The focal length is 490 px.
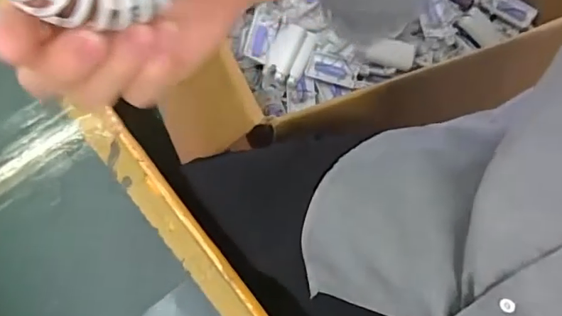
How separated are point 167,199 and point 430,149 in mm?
249

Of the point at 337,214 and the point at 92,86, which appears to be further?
the point at 337,214

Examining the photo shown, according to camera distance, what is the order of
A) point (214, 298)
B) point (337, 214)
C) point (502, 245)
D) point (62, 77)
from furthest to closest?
point (337, 214)
point (502, 245)
point (214, 298)
point (62, 77)

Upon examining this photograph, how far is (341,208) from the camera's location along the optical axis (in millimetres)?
496

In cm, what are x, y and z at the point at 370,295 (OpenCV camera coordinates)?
(8.5, 13.4, 48.6)

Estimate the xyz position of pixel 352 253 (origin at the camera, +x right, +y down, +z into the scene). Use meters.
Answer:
(0.068, 0.093, 0.487)

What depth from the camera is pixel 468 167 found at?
446 millimetres

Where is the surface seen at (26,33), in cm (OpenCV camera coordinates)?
(-8.7, -4.3, 16.2)

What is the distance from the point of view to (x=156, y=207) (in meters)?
0.367

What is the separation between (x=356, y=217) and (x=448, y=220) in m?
0.083

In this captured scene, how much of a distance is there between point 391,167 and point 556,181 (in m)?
0.147

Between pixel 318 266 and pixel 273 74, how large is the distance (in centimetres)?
39.7

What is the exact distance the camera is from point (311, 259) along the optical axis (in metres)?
0.508

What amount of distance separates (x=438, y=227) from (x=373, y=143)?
0.104 metres

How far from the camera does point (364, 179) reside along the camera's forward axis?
0.493 m

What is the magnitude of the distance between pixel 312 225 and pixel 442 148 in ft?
0.466

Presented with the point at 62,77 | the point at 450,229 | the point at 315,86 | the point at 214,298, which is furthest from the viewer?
the point at 315,86

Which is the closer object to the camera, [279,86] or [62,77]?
[62,77]

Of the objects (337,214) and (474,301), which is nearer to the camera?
(474,301)

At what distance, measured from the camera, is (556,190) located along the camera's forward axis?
367 millimetres

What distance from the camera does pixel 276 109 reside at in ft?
2.664

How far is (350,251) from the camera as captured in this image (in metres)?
0.488

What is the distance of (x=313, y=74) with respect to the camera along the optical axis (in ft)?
2.651
